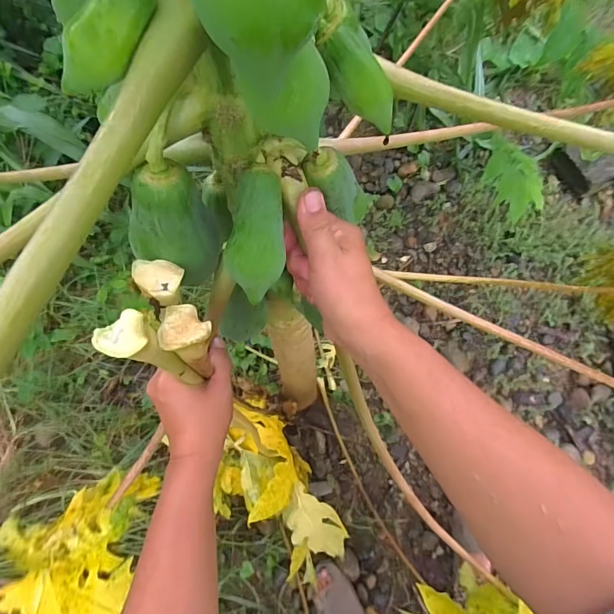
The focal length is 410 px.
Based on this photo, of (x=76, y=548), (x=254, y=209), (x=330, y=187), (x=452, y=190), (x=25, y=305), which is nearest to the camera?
(x=25, y=305)

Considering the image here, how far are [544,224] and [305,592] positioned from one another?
134.7cm

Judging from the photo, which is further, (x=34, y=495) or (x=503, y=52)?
(x=503, y=52)

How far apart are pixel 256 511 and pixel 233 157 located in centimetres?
71.8

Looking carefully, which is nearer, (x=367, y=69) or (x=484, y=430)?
(x=367, y=69)

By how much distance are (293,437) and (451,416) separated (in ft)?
3.291

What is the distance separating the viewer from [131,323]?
0.252 m

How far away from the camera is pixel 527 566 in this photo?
0.818 feet

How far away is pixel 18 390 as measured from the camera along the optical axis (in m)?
1.193

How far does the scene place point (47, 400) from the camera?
1.217 meters

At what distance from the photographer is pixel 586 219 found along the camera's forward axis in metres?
1.420

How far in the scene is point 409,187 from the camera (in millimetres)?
1520

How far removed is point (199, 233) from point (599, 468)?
1.344m

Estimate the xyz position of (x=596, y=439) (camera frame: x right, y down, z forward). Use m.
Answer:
(0.835, 0.382, 1.171)

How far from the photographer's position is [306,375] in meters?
0.868

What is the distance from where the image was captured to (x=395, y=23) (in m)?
1.317

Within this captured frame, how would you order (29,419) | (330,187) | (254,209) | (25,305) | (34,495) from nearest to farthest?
(25,305) < (254,209) < (330,187) < (34,495) < (29,419)

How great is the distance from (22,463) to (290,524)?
31.91 inches

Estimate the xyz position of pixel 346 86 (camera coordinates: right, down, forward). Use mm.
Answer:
(22, -124, 228)

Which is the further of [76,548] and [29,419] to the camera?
[29,419]

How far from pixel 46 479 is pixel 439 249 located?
4.675ft

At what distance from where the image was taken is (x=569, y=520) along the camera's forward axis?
0.788ft

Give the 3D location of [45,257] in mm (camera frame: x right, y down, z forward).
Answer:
(-89, -17, 138)
